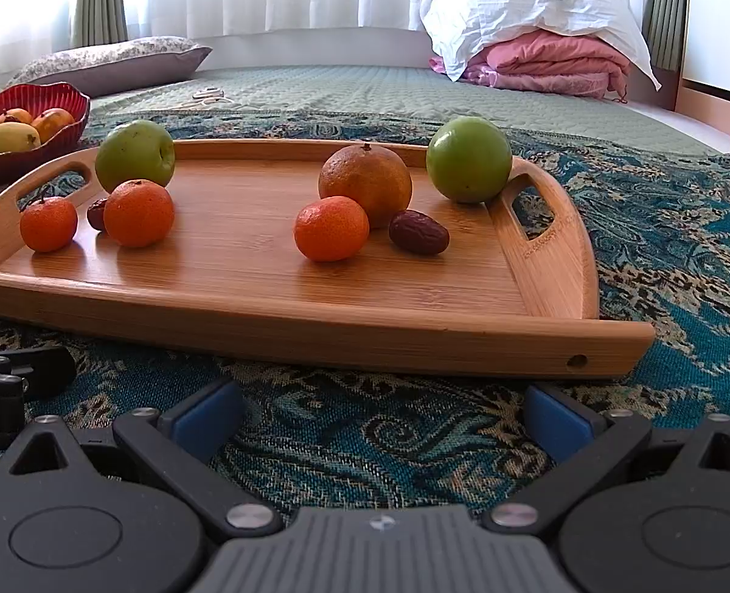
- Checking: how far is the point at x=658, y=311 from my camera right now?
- ~0.198 metres
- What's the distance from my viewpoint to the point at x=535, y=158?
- ~0.421 metres
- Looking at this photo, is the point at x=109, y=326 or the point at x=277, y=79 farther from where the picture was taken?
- the point at x=277, y=79
